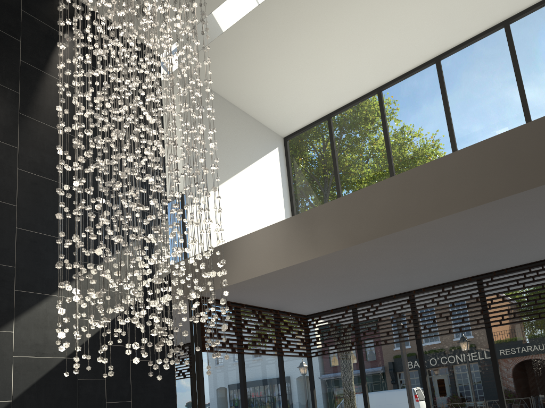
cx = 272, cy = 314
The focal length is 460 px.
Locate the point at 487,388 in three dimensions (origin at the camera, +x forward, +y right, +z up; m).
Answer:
(5.46, 2.56, -0.88)

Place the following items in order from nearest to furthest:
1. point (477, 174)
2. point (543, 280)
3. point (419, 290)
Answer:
point (477, 174) < point (543, 280) < point (419, 290)

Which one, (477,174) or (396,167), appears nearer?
(477,174)

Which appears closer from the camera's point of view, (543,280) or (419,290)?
(543,280)

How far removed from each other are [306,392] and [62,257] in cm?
447

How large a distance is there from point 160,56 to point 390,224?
3.96 metres

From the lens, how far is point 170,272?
5.22 m

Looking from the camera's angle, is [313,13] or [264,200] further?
[264,200]

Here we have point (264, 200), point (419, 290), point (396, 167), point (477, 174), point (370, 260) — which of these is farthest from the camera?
point (264, 200)

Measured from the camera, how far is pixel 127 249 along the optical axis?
3.68 metres

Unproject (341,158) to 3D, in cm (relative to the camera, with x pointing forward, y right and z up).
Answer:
(709, 106, 241)

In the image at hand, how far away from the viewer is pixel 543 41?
5.48 metres

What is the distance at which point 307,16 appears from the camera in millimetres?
5441

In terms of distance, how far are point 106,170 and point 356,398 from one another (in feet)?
15.0

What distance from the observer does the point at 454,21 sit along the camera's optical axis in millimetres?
5709

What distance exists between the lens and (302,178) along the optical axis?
752 centimetres

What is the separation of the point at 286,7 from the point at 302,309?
3.76 metres

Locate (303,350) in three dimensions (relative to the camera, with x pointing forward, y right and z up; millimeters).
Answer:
(7021, 468, -565)

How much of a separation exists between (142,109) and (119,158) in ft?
3.66

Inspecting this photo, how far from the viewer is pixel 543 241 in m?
4.53

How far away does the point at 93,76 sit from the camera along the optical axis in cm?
492

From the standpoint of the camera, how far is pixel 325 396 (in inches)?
269

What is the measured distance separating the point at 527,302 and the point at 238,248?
3333mm
